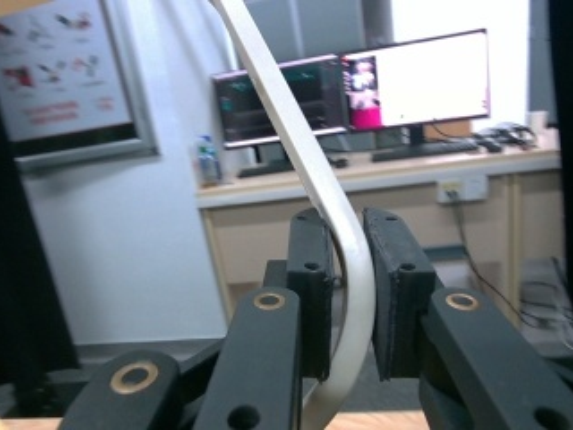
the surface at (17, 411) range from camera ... 154.5 centimeters.
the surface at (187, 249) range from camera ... 161.2 centimeters.
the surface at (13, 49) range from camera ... 144.7 centimeters.
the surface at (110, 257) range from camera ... 168.0 centimeters.
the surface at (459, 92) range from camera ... 154.9 centimeters.
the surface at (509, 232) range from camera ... 135.6 centimeters.
